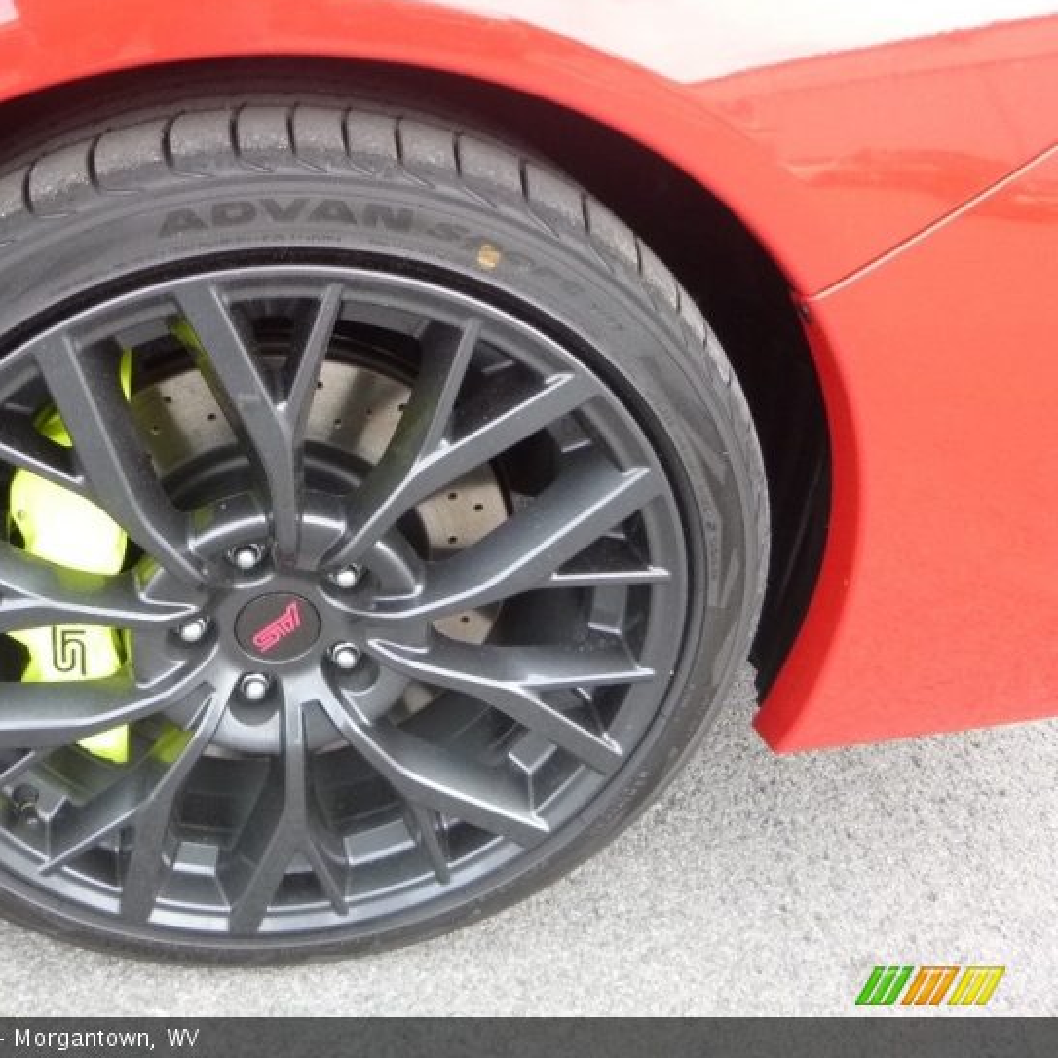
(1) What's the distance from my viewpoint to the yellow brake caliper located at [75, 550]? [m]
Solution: The yellow brake caliper located at [75, 550] sits about 1.471 metres away.
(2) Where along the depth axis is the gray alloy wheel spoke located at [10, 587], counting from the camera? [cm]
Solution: Its depth is about 137.8 centimetres.
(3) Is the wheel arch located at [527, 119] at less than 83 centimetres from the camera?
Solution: No.
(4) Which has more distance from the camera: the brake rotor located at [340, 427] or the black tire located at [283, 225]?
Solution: The brake rotor.
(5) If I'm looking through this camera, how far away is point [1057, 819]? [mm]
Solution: Roughly 1720 millimetres.
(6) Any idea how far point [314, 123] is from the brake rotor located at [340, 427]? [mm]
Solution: Roughly 262 millimetres in a straight line.
